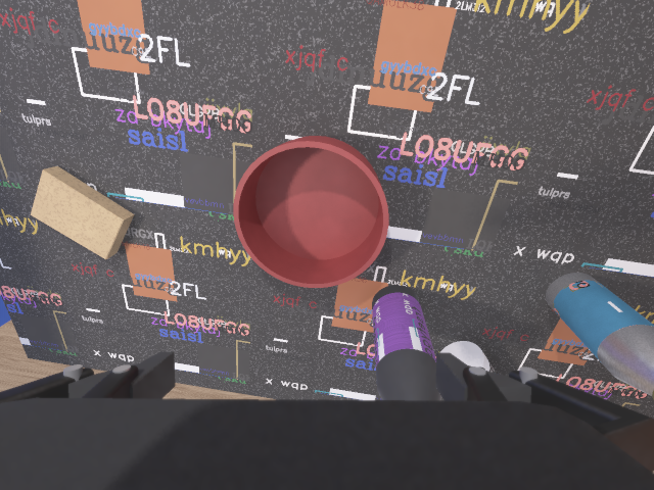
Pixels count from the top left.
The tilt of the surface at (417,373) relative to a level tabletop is 67°.
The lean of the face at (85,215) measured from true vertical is 90°.
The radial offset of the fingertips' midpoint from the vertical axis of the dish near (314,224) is 22 mm.
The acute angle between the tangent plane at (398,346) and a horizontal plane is 90°.
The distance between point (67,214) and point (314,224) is 257 mm.
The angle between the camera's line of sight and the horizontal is 64°.
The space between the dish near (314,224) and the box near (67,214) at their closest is 134 mm.
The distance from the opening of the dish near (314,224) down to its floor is 45 mm.
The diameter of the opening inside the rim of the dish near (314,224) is 124 mm.
